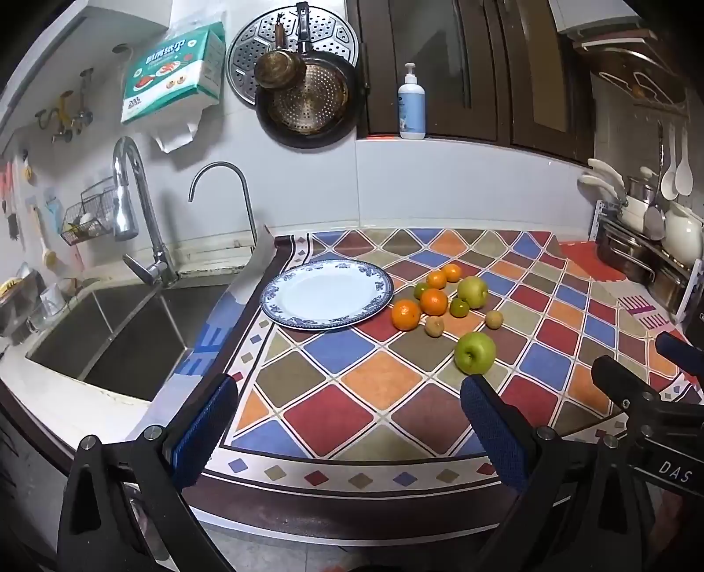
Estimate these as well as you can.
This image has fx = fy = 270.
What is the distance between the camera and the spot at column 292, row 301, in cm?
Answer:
Roughly 43.7 cm.
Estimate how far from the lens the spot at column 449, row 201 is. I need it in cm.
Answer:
Close to 57.4 cm.
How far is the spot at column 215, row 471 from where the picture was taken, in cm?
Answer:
Maybe 19.5 cm.
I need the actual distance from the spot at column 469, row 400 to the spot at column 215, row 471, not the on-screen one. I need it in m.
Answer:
Roughly 0.235 m in a straight line.
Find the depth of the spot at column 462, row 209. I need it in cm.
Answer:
58.2 cm, roughly.
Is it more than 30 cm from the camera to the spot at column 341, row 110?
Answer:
yes
